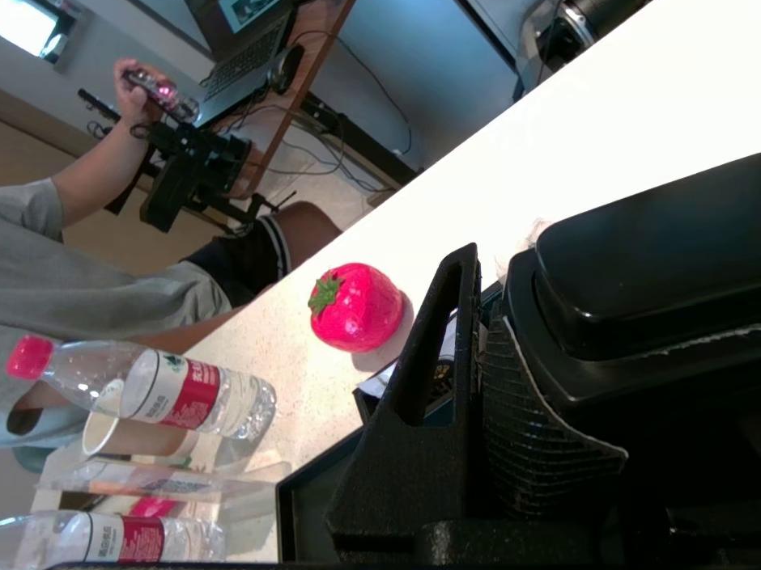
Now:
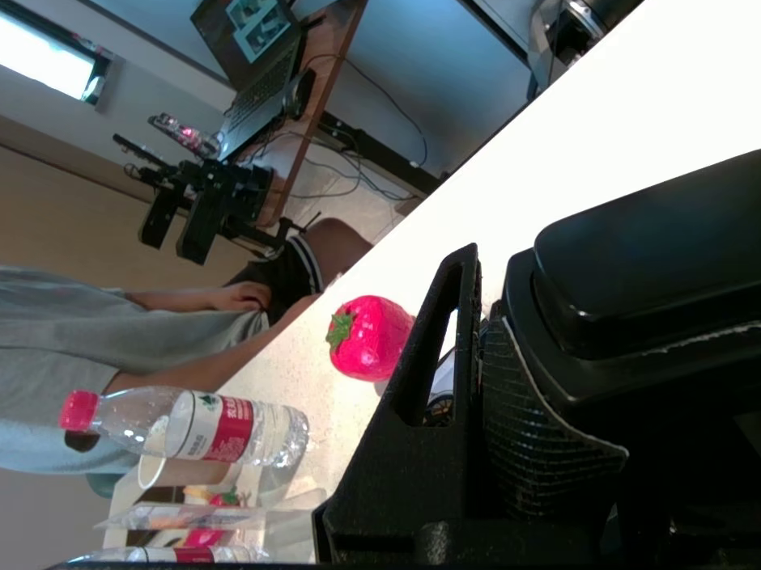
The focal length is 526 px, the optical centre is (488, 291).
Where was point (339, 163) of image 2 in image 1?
[316, 148]
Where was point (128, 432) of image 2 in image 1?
[82, 386]
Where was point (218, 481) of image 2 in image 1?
[170, 452]
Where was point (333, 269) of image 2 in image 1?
[301, 253]
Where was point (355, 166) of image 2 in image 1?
[332, 151]
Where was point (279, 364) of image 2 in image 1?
[248, 334]
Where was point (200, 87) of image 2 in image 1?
[176, 54]
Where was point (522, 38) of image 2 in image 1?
[512, 44]
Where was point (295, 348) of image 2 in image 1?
[267, 318]
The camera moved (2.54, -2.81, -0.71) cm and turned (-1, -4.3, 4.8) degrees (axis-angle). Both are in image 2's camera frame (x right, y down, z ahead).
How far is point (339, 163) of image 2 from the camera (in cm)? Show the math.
Match in image 1: (316, 148)
Lens distortion: small
Without the rotation = (316, 148) rotated by (1, 4.3, -4.8) degrees = (347, 154)
Shift in y = 154 − 163 = -9 px, too small to triangulate
Depth by eye ≈ 145.6 cm
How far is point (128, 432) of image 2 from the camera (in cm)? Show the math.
Match in image 1: (82, 386)
Lens distortion: small
Without the rotation = (82, 386) rotated by (1, 4.3, -4.8) degrees = (151, 402)
Shift in y = 402 − 432 = -30 px
Pixels from centre = 402 − 291 = 111 px
Depth = (focal length × move down − pixels from centre × move ahead) / shift = (526 × (-2.81) − 111 × (-0.71)) / (-30) = (-1478.06 − (-78.81)) / (-30) = -1399.25 / (-30) = 46.6 cm
